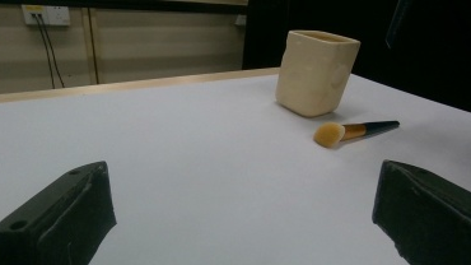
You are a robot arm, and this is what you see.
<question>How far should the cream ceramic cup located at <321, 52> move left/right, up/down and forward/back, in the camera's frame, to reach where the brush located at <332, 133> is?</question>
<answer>Right: 0.5 centimetres, down: 10.7 centimetres, back: 2.3 centimetres.</answer>
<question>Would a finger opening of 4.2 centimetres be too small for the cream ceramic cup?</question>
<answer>Yes.</answer>
